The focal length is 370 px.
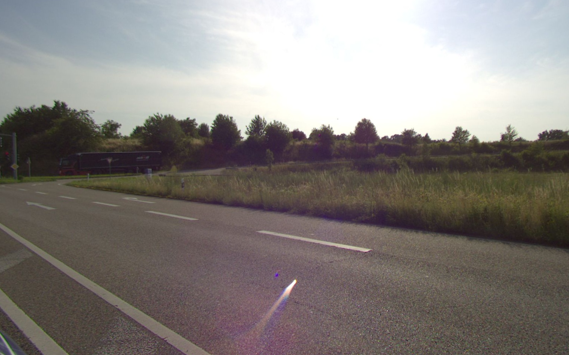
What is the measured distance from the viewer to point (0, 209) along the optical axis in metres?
15.0

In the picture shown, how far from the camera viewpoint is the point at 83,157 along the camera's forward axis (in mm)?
65534

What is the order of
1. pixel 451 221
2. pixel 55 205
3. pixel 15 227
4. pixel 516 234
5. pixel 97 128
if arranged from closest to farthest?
pixel 516 234 → pixel 451 221 → pixel 15 227 → pixel 55 205 → pixel 97 128

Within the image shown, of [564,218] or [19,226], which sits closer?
[564,218]

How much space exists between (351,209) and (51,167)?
2911 inches

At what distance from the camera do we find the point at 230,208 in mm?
14708

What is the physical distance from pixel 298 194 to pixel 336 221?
331 cm

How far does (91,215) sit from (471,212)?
11.6 meters

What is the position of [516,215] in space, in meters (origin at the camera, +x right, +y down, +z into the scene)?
(5.08, 0.82, 7.95)

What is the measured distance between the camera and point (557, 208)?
753cm

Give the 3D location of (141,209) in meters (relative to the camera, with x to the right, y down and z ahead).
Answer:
(-5.32, 1.17, 14.38)

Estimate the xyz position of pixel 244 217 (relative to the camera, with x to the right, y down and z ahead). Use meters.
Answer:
(-1.22, 1.20, 11.68)

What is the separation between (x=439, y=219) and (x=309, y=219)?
3752 mm

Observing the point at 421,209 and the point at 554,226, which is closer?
the point at 554,226

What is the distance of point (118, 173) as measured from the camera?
68898 mm

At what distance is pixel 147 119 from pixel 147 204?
2727 inches

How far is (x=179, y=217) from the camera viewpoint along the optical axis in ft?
38.6

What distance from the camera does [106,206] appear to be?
52.6 feet

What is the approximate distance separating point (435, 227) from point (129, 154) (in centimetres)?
6894

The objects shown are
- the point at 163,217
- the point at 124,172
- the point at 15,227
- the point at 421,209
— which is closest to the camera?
the point at 421,209

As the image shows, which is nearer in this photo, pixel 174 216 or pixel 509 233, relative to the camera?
pixel 509 233

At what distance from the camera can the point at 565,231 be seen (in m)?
7.08

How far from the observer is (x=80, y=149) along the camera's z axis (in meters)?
76.6
